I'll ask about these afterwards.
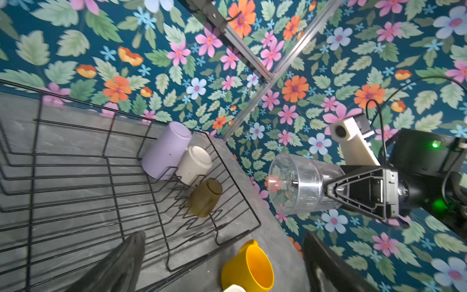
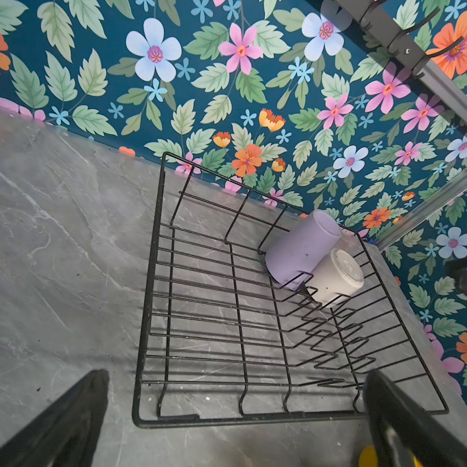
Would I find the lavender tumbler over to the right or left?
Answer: Right
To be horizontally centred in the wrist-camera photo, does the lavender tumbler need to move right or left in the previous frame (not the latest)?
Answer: Right
